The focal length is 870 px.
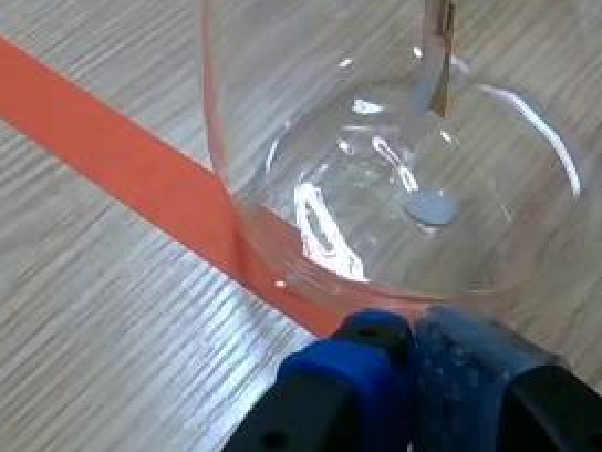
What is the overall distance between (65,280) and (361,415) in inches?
4.35

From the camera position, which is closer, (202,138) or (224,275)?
(224,275)

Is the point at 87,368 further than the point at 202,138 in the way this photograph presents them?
No

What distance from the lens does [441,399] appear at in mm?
112

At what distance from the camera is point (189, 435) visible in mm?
173

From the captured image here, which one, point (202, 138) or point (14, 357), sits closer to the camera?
point (14, 357)

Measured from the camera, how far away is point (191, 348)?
18.5cm

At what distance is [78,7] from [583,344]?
0.544 feet

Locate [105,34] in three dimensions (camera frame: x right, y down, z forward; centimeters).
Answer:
(-5.3, -5.2, 24.6)

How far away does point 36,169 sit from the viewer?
21.8cm

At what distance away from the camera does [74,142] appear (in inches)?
8.76

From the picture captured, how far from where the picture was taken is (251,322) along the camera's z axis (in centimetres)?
18.8

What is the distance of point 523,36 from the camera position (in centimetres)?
23.6

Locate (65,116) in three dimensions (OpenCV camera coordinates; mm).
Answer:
(-60, -27, 228)

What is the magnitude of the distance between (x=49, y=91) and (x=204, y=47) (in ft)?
0.14

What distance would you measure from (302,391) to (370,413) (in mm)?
11

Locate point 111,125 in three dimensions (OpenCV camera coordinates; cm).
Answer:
(-4.7, -2.5, 22.5)

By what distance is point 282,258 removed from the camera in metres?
0.19

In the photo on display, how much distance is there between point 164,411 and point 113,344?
2.0 cm

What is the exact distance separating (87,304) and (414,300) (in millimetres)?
72

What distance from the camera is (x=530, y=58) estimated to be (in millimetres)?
231
